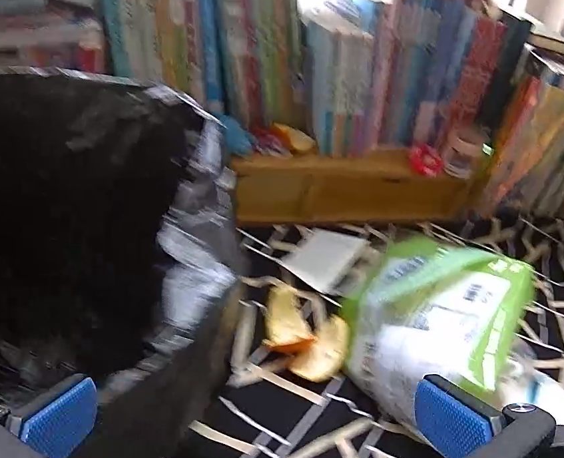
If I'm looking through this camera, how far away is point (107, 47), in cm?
About 47.7 centimeters.
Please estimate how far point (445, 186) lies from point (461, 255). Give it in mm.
Straight line: 233 millimeters.
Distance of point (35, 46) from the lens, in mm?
I'd estimate 438 millimeters.
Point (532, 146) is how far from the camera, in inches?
It's 24.8 inches away.
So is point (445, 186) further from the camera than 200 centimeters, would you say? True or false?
False
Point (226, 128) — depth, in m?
Depth: 0.565 meters.
